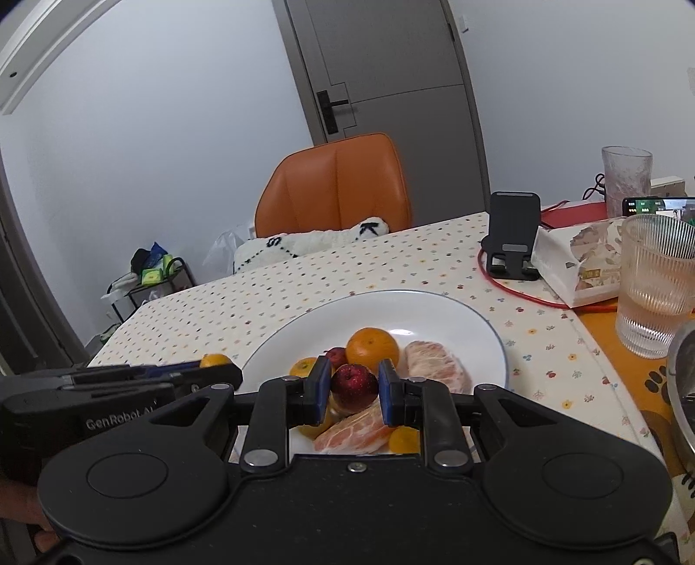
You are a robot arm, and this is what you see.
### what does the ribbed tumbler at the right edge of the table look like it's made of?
clear glass or clear plastic

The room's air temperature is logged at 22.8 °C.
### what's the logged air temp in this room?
The logged air temperature is 22.8 °C.

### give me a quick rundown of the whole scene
A black gripper is holding a dark red round fruit over a plate of mixed fruit on a patterned tablecloth. A phone stand, a tissue box and drinking tumblers are off to the right. Behind the table there's a chair with a pale cloth on it, and a closed door.

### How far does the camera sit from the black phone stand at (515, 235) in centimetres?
34.6

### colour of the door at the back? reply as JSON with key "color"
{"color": "grey"}

